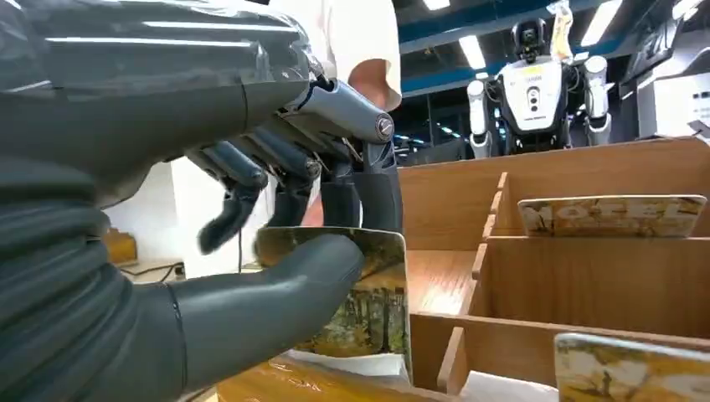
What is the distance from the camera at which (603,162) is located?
20.6cm

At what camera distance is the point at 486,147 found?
1.947m

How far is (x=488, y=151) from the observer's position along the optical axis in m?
1.946

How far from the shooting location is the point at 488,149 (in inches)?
76.71
